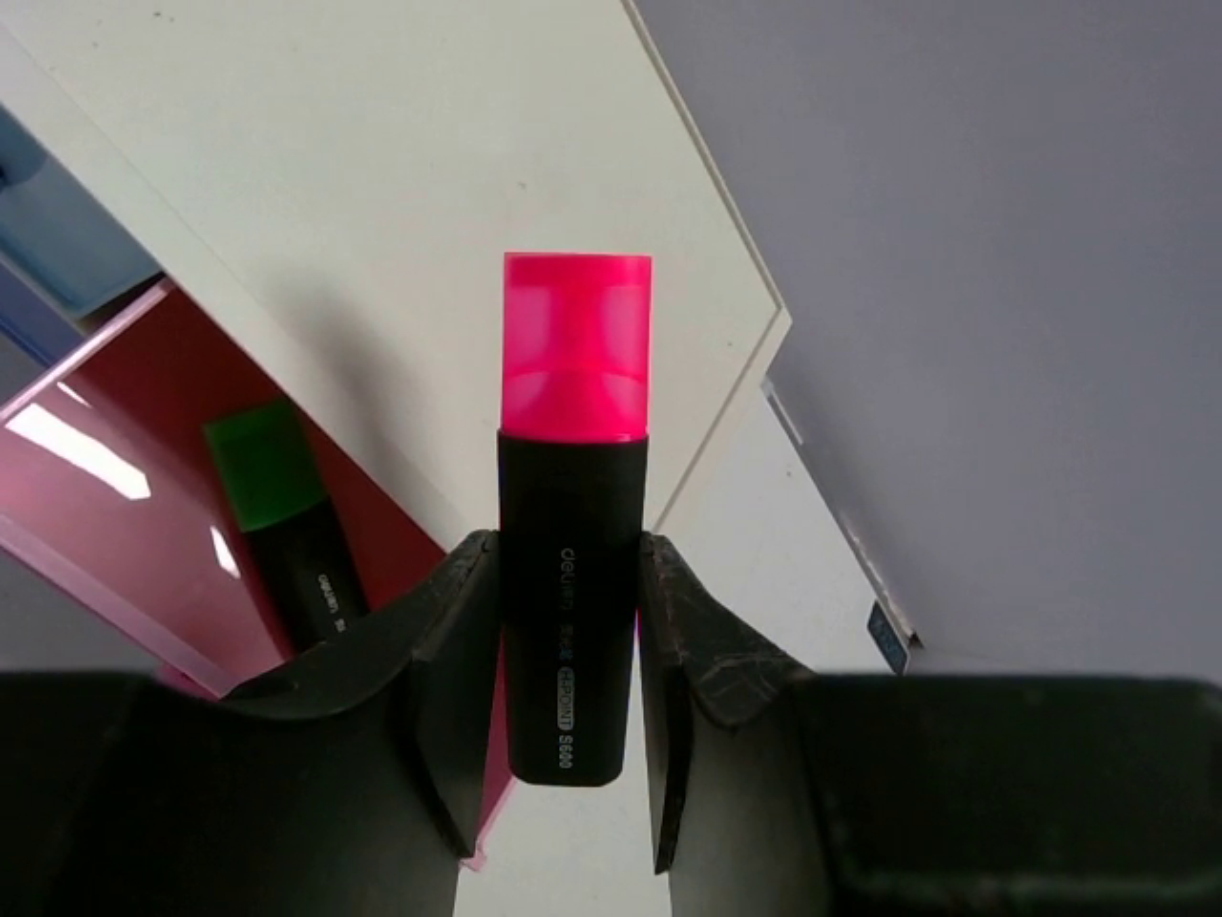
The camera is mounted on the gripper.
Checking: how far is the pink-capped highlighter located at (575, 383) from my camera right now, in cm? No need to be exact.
13 centimeters
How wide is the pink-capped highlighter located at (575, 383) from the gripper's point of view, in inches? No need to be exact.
1 inch
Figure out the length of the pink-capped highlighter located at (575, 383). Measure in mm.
101 millimeters
